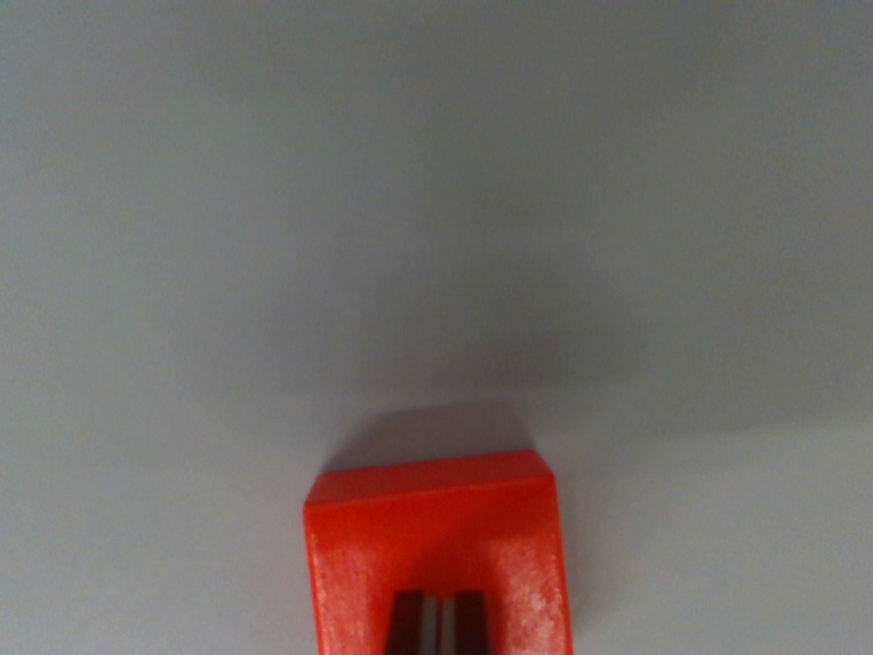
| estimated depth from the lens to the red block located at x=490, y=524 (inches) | 5.8 |
